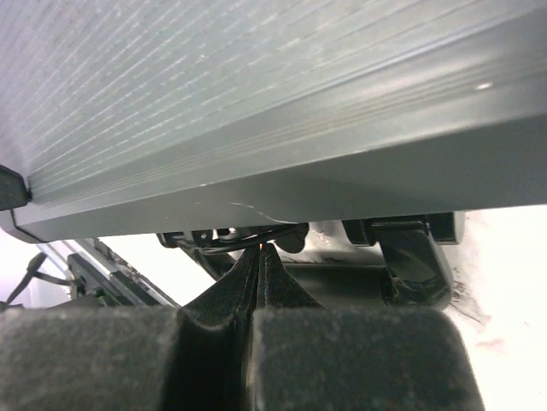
Work out how far the spot at 341,231 is from the camera's viewpoint.
[A] 0.166 metres
[B] 0.361 metres
Answer: [A] 0.166 metres
Quick one: depth of the spot at 227,306?
[A] 0.162 metres
[B] 0.079 metres
Answer: [B] 0.079 metres
Quick one: depth of the spot at 447,289?
[A] 0.051 metres
[B] 0.034 metres
[C] 0.119 metres
[D] 0.078 metres
Answer: [C] 0.119 metres
Need the farther of the spot at 380,86 and the spot at 50,222 from the camera.
[A] the spot at 50,222
[B] the spot at 380,86
Answer: [A] the spot at 50,222
